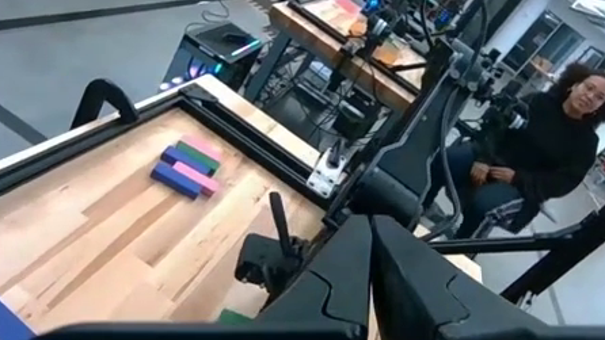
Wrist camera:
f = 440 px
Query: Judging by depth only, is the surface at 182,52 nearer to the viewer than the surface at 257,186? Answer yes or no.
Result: No
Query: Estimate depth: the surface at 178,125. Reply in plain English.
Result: That's 0.798 meters.
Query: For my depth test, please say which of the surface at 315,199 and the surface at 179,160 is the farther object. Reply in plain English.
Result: The farther one is the surface at 315,199.
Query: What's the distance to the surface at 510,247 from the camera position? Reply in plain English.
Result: 0.757 meters from the camera.
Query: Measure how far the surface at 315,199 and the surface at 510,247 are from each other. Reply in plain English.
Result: Estimated: 0.362 meters.
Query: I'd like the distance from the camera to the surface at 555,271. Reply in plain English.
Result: Its depth is about 0.741 meters.
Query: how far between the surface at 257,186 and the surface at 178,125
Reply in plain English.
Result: approx 0.178 meters
